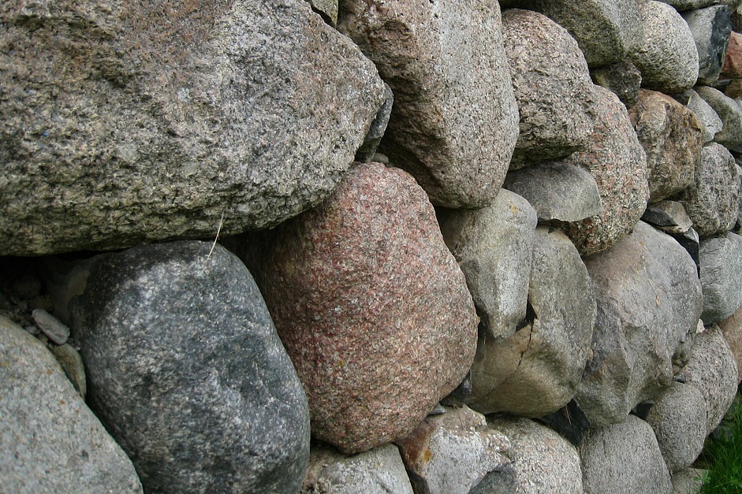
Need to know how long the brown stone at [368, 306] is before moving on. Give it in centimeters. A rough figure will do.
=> 38 cm
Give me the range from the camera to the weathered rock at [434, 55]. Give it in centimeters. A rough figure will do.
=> 134 cm
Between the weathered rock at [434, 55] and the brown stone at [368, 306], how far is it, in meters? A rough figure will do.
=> 0.39 m
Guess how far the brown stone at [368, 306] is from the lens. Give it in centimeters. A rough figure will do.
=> 122 cm
